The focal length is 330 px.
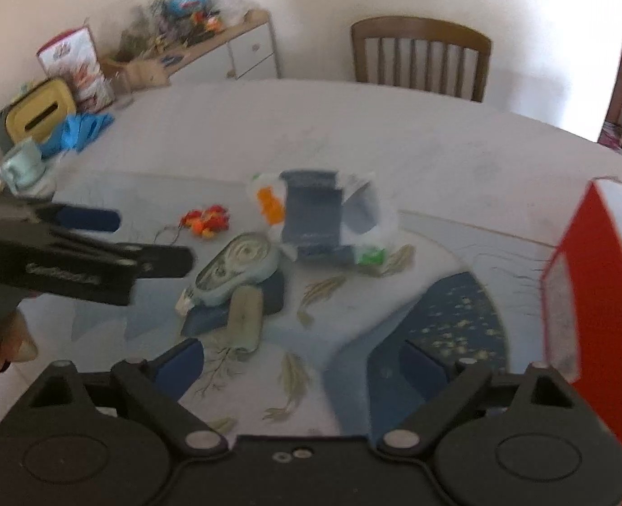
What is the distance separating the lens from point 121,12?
0.702 metres

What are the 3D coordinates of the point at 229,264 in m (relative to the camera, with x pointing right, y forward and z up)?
(-0.066, 0.267, -0.009)

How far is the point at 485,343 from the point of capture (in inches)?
8.40

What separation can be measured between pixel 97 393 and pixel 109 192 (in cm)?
40.8

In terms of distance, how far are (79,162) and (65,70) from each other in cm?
31.5

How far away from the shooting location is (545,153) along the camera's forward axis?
0.359 metres

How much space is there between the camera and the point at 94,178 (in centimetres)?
43.0

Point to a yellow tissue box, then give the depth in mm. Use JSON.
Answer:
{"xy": [42, 114], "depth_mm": 517}

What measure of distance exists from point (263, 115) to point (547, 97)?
1.063 meters

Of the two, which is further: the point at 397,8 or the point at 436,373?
the point at 397,8

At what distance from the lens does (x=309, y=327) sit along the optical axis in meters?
0.239

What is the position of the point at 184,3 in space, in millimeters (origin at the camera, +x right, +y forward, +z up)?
(-442, 895, 899)

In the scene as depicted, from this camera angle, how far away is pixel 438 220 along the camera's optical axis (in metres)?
0.296

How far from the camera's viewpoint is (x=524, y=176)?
1.086 feet

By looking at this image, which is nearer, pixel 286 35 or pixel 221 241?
pixel 221 241

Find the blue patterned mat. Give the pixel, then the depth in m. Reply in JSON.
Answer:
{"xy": [437, 322], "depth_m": 0.230}

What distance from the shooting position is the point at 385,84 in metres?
1.040

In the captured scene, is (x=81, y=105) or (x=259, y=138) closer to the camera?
(x=259, y=138)

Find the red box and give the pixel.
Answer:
[595,300]

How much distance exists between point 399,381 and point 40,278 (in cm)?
21.1
